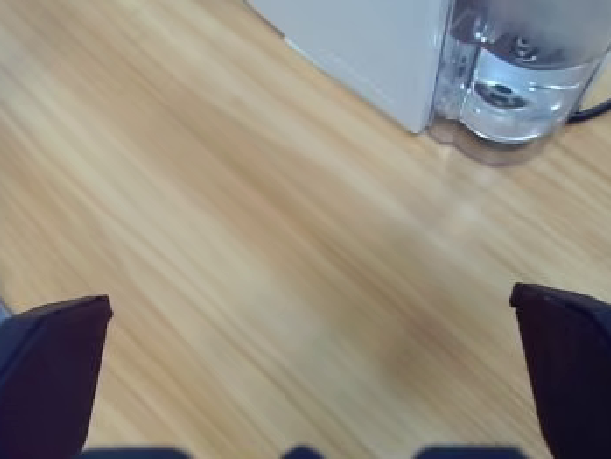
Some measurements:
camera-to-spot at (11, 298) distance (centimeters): 35
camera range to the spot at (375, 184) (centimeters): 35
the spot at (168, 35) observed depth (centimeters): 42
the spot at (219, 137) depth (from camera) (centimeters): 38
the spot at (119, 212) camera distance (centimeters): 36
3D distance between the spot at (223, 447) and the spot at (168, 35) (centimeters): 30
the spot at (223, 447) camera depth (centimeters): 29
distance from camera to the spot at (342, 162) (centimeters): 36
